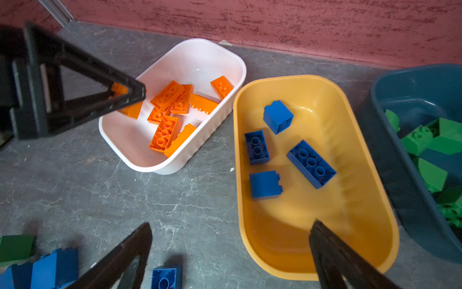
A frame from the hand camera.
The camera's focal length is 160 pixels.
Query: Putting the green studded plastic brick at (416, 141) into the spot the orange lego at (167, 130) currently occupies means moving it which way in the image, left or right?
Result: Left
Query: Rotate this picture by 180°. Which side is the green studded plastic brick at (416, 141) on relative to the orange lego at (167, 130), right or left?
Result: Left
